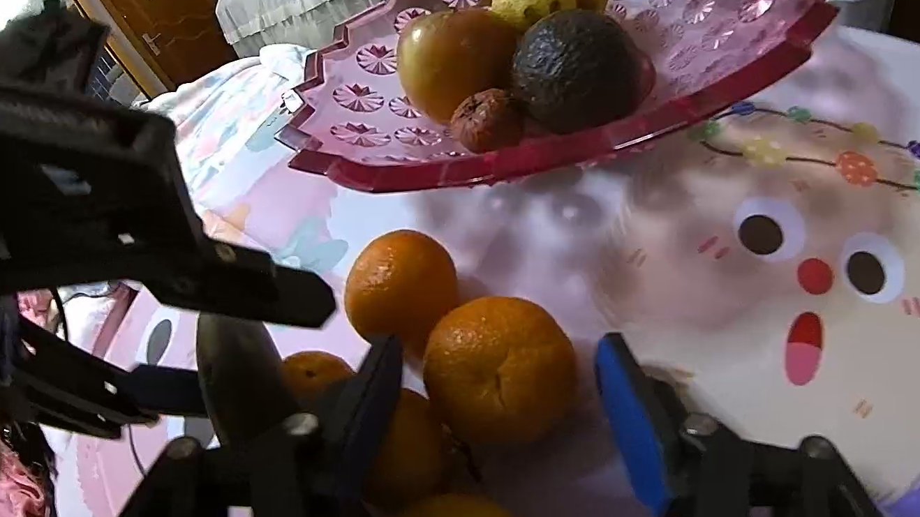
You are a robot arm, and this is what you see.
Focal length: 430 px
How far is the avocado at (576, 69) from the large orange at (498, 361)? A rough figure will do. Roughly 4 inches.
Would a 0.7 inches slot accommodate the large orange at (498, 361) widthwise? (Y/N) N.
